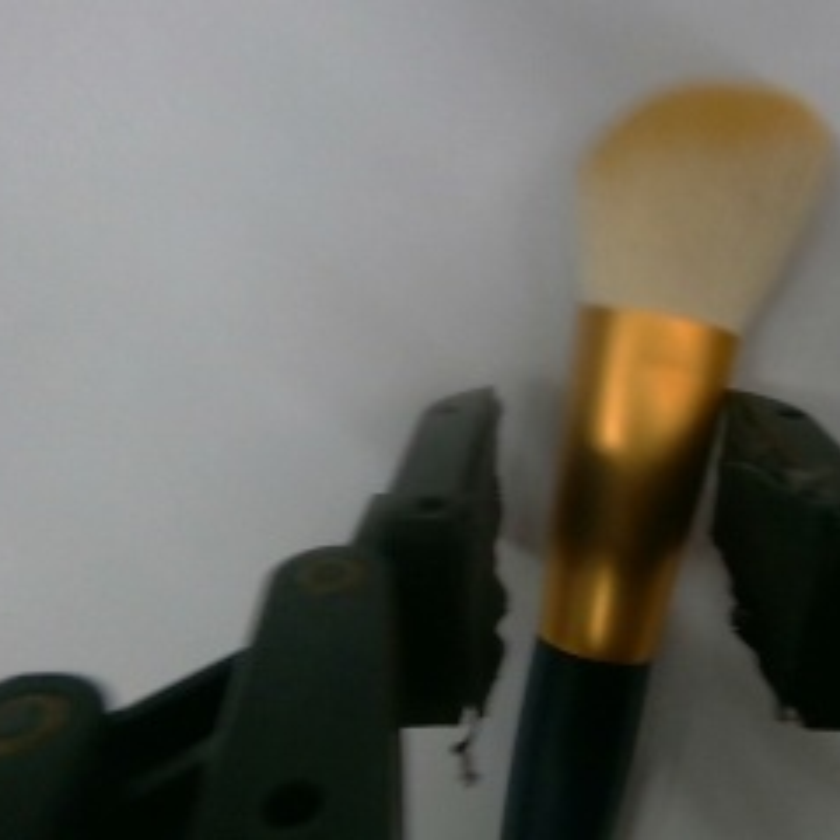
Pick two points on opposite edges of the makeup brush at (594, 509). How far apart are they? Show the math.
True size ≈ 9.3 cm
Endpoints: (515, 755), (731, 86)
Size in pixels = √((731 − 515)² + (755 − 86)²) = 703 px
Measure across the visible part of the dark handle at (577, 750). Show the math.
True size ≈ 1.4 cm
Endpoints: (520, 739), (629, 761)
Size in pixels = √((629 − 520)² + (761 − 739)²) = 111 px
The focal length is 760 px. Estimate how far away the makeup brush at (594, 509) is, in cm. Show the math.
Distance = focal length × true size ÷ size in pixels = 760 × 9.3 ÷ 703 = 10.1 cm
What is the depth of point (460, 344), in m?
0.112
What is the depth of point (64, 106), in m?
0.112
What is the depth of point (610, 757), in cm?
9.3
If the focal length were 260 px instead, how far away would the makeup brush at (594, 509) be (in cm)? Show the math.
Distance = focal length × true size ÷ size in pixels = 260 × 9.3 ÷ 703 = 3.4 cm
